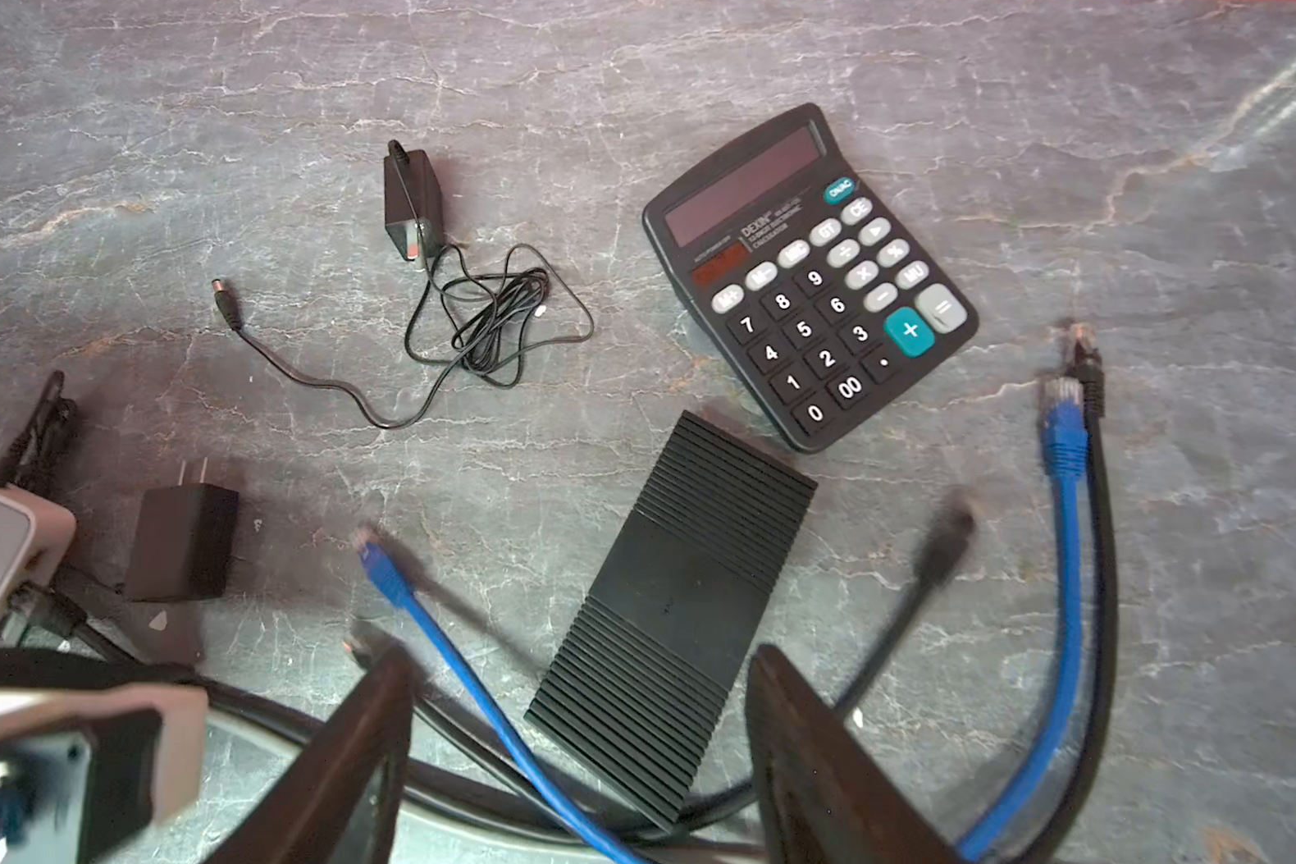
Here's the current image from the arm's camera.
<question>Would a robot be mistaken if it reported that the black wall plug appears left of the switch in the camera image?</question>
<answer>No</answer>
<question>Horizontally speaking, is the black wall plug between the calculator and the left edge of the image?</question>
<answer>Yes</answer>
